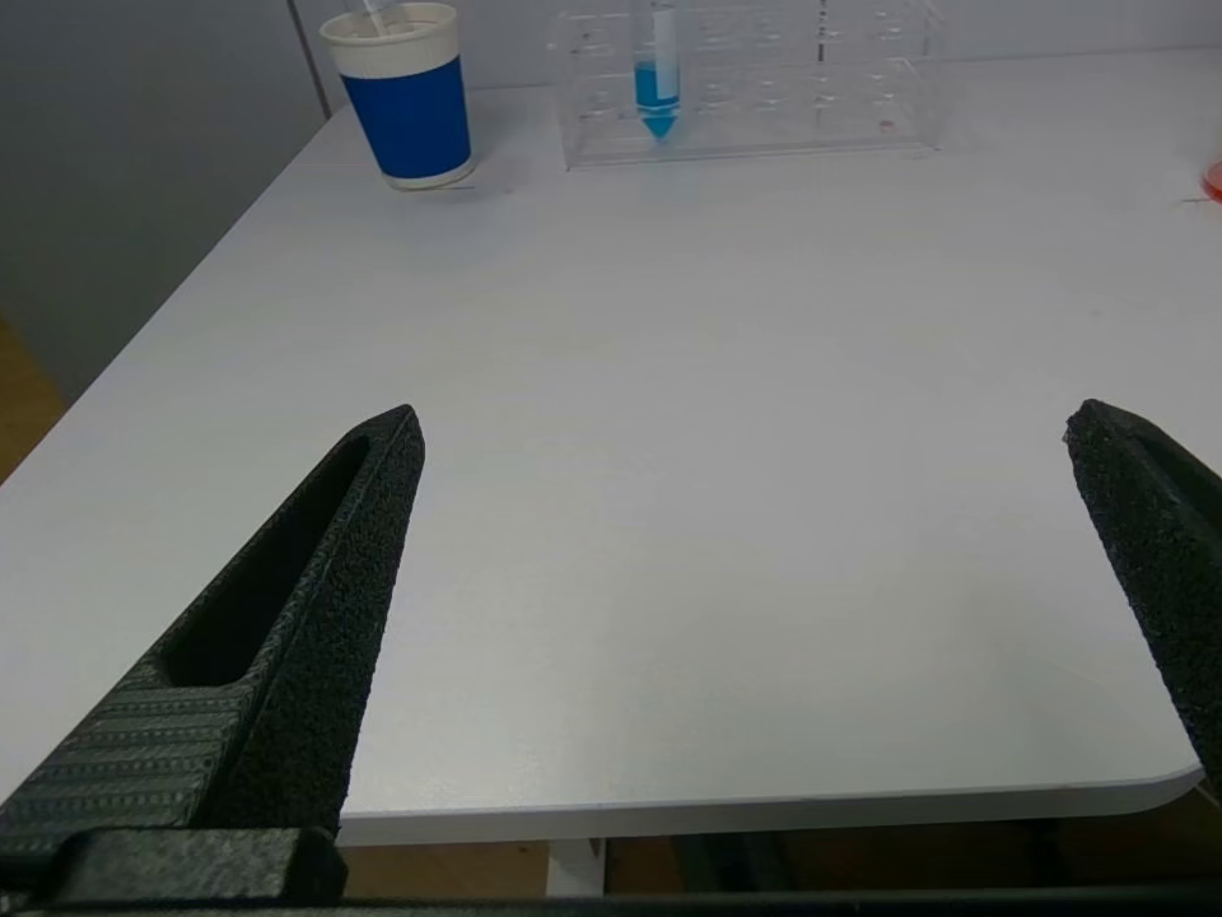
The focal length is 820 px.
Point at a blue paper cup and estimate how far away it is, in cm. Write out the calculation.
Location: (401, 68)
Edges: (352, 102), (463, 90)
Size in the image = √((463 − 352)² + (102 − 90)²) = 112 px
Real size ≈ 6.5 cm
Distance from the camera = focal length × real size ÷ size in the image = 820 × 6.5 ÷ 112 = 47.6 cm
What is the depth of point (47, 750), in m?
0.237
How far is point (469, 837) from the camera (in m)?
0.223
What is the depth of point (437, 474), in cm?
31.8
